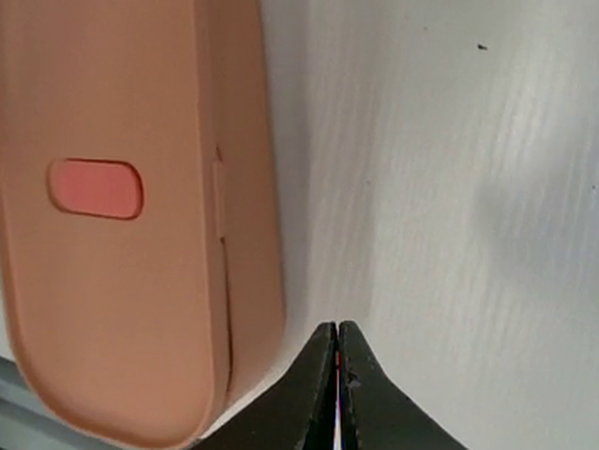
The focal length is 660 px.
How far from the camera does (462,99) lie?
0.22m

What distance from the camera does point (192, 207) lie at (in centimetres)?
21.1

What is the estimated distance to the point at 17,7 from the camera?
232 mm

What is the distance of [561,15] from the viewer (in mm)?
198

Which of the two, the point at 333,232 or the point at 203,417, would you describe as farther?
the point at 333,232

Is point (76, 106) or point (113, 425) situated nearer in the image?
point (76, 106)

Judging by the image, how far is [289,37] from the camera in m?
0.24

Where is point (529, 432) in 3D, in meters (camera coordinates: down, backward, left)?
(0.074, -0.227, -0.082)

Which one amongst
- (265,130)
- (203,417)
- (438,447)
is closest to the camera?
(438,447)

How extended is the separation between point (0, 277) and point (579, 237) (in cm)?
21.2

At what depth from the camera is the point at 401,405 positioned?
0.10 meters

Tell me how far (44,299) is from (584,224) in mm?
197

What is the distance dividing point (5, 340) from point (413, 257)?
222 millimetres

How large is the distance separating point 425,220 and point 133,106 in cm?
10.5

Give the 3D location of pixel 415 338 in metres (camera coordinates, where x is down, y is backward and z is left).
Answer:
(0.042, -0.240, -0.043)

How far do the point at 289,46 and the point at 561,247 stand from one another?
119mm

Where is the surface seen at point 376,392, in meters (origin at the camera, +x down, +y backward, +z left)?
(0.026, -0.101, -0.012)

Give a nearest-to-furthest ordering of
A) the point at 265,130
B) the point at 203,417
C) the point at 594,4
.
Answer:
the point at 594,4
the point at 203,417
the point at 265,130

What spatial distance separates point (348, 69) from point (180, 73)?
0.06 m

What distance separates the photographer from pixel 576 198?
0.21 meters

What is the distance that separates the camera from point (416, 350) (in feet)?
0.79

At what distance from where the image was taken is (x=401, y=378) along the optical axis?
24.6 cm
